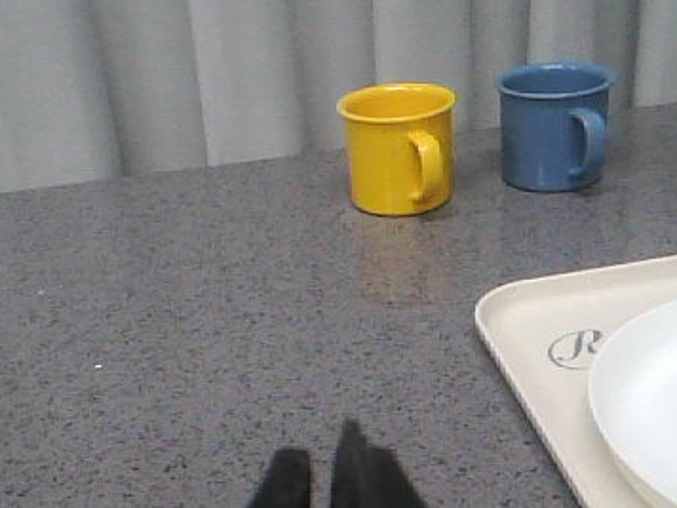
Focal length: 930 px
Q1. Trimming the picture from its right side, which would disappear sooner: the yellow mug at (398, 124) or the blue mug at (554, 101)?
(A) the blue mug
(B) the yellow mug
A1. A

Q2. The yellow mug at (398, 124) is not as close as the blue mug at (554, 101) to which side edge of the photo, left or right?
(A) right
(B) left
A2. A

